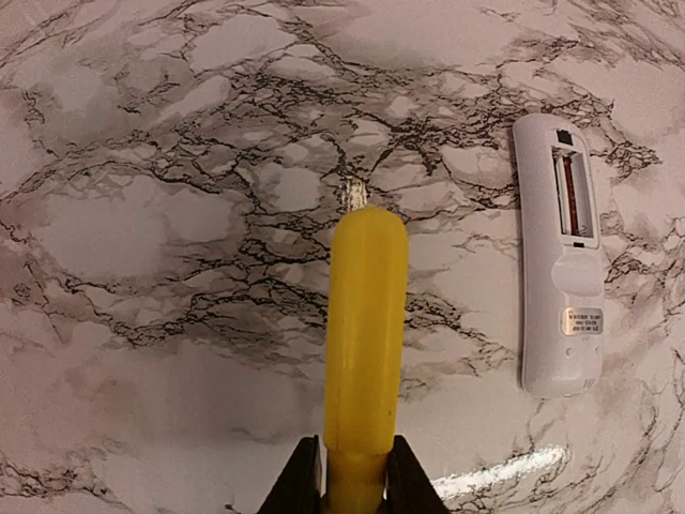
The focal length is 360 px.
The distance from the camera to the yellow screwdriver at (x=366, y=364) is 72 mm.
As the crow flies, the spot at (x=157, y=51) to the yellow screwdriver at (x=366, y=364) is 201 mm.
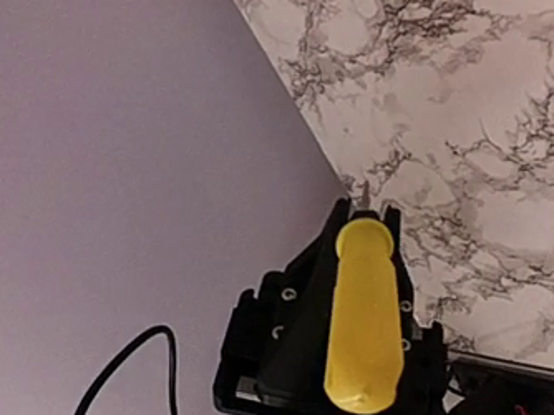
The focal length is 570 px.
The distance from the camera to the spot at (x=163, y=336) is 690 mm.
As the crow flies, the spot at (x=403, y=133) to the handle at (x=354, y=317) is 393 mm.
